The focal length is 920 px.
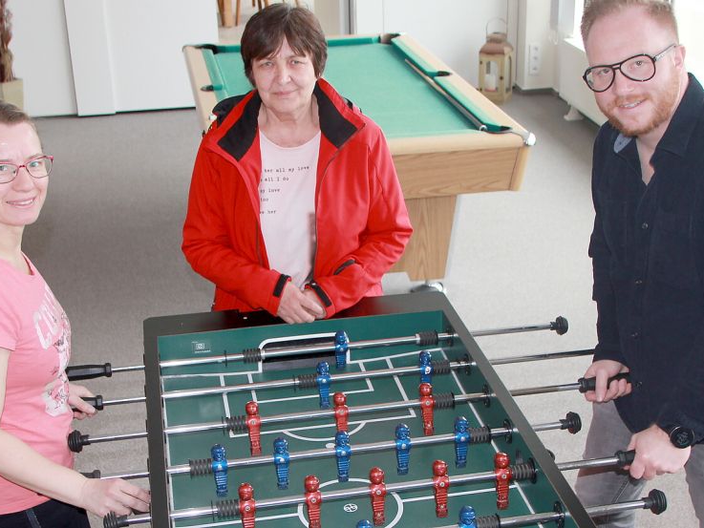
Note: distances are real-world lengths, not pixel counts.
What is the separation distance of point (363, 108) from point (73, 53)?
11.4ft

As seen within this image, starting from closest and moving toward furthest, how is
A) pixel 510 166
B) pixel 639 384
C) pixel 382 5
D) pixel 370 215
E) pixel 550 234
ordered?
pixel 639 384 → pixel 370 215 → pixel 510 166 → pixel 550 234 → pixel 382 5

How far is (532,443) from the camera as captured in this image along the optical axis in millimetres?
1566

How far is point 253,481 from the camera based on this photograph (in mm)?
1649

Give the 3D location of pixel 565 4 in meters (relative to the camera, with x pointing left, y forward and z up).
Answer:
(-1.47, 6.28, 1.78)

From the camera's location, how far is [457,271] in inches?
169

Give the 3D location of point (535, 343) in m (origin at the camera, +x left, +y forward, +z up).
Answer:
(-0.74, 3.67, -0.32)

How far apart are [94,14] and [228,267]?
466 cm

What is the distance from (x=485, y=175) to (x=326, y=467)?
187 centimetres

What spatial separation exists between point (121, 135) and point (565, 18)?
316cm

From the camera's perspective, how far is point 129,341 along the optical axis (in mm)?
3741

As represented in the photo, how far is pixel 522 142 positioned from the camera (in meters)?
3.26

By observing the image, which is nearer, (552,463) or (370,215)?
(552,463)

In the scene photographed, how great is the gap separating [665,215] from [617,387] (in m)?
0.42

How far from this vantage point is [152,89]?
262 inches

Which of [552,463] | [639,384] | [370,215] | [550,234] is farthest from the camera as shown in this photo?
[550,234]

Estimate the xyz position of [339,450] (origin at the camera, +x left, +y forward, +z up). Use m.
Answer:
(0.02, 1.62, -0.33)

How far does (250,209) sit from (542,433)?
143 cm

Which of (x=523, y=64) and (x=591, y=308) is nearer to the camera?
(x=591, y=308)

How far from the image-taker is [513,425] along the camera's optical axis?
1.63m

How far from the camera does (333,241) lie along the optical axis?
2.34 m

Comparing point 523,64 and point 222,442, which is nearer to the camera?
point 222,442

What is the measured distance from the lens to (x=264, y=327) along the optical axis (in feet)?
6.59
